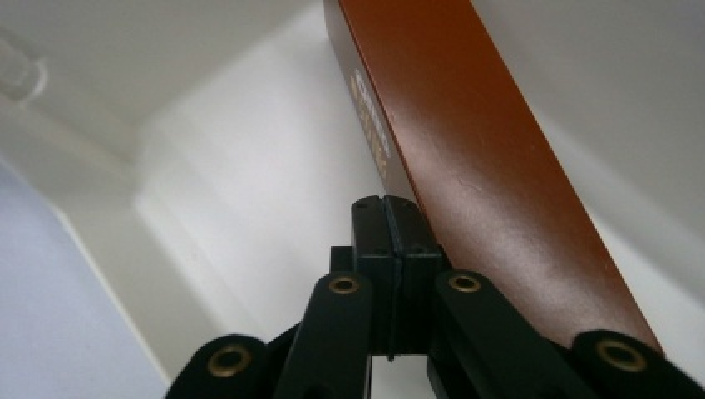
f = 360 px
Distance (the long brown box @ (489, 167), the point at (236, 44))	149 millimeters
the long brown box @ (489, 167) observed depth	116 millimeters
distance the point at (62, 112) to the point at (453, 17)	157 millimeters
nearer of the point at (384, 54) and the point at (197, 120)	The point at (384, 54)
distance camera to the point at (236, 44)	192 millimeters
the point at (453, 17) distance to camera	135 millimeters
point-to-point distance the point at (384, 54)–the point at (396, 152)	39 millimeters
